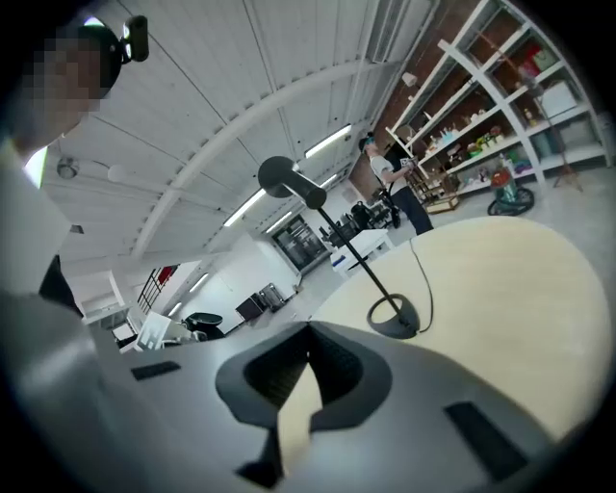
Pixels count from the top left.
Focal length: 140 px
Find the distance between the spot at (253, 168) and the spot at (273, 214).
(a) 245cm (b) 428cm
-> a
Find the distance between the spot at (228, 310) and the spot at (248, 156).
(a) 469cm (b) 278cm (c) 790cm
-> a
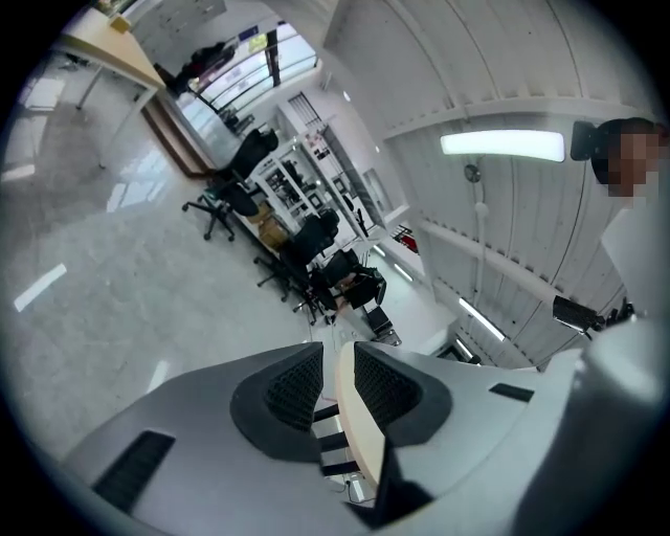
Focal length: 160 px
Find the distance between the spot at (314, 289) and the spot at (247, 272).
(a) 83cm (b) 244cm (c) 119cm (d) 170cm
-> a
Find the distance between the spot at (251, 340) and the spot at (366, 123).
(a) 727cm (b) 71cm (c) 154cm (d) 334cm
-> d
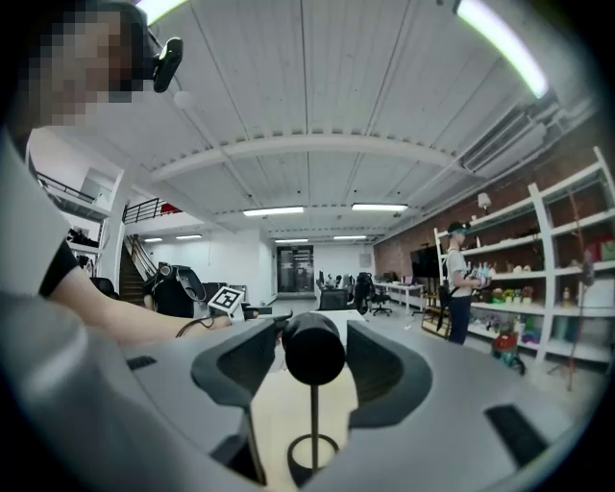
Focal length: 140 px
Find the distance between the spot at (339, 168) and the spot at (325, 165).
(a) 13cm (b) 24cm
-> b
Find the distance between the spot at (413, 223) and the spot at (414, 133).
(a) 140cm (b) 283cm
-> b
